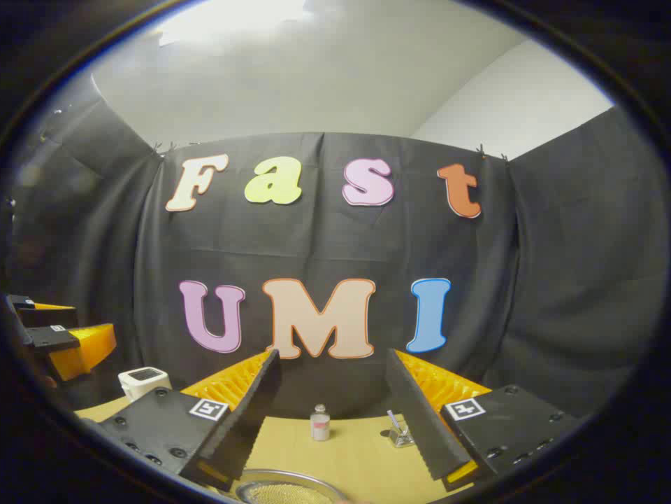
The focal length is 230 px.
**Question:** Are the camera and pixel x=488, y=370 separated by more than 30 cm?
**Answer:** Yep.

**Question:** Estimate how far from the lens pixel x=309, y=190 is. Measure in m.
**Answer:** Pixel x=309, y=190 sits about 0.798 m away.

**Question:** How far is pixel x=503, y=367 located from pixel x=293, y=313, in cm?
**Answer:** About 92.0 cm.

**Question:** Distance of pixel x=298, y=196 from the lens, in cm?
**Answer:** Pixel x=298, y=196 sits about 79.3 cm away.

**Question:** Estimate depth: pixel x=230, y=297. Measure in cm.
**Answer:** Maybe 69.9 cm.

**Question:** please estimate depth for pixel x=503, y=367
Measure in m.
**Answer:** Its depth is about 0.628 m.

